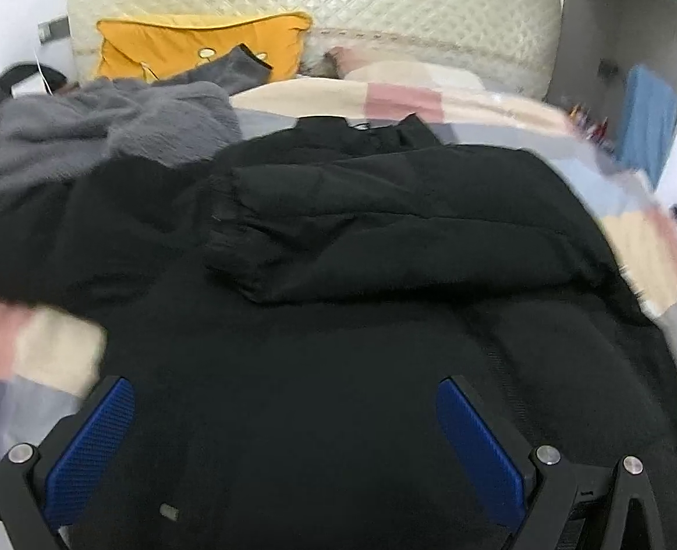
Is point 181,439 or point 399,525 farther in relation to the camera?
point 181,439

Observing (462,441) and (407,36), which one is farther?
(407,36)

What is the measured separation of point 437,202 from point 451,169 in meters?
0.048

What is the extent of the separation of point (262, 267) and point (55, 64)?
1380 millimetres

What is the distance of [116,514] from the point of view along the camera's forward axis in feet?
0.416

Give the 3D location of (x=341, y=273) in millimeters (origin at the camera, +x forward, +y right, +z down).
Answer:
(257, 2, -1)

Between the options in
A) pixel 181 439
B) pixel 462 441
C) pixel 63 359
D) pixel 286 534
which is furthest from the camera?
pixel 63 359

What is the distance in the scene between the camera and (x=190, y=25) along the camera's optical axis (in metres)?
0.749

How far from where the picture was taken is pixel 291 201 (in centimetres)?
27.7

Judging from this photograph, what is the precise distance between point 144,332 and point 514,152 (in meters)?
0.405

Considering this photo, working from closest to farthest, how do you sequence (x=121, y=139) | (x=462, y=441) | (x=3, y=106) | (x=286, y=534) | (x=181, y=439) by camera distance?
(x=462, y=441), (x=286, y=534), (x=181, y=439), (x=121, y=139), (x=3, y=106)

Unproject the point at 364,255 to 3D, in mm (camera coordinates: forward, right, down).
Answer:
(259, 19, -14)

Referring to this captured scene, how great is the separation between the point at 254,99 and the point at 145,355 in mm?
553

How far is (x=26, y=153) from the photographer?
0.388 meters

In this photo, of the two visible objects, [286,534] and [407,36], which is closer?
[286,534]

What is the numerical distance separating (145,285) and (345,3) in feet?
3.402

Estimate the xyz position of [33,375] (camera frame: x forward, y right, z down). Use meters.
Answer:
(0.202, -0.242, 0.083)

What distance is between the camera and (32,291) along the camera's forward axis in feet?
0.803

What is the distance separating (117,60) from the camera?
0.725 metres

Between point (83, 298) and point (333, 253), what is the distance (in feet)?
0.706

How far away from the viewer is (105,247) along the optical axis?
0.267m

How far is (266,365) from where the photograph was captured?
8.59 inches

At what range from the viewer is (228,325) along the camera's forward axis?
245 mm
